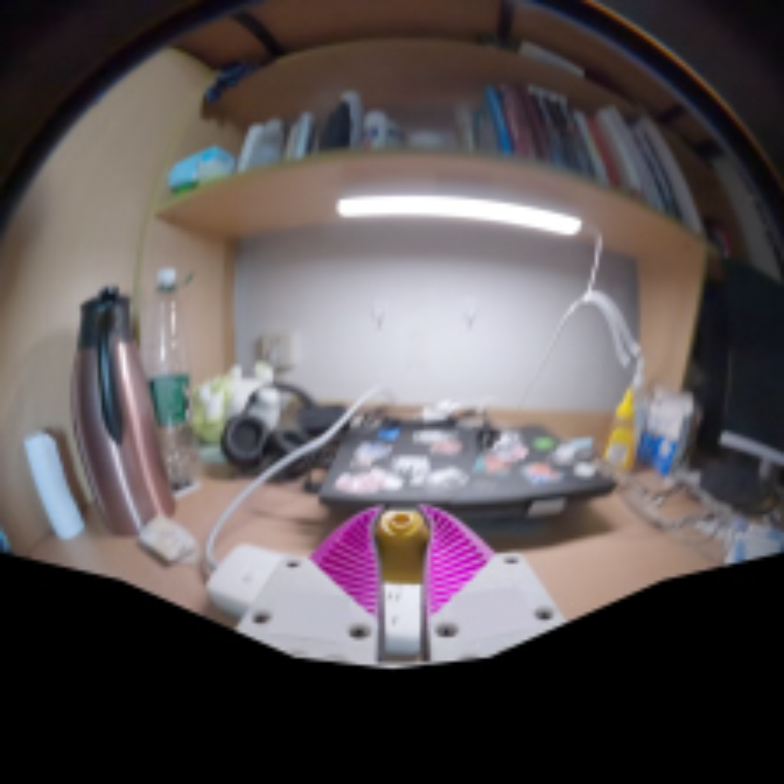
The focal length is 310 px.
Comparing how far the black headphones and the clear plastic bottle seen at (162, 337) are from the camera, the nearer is the clear plastic bottle.
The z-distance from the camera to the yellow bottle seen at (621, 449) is 0.413 m.
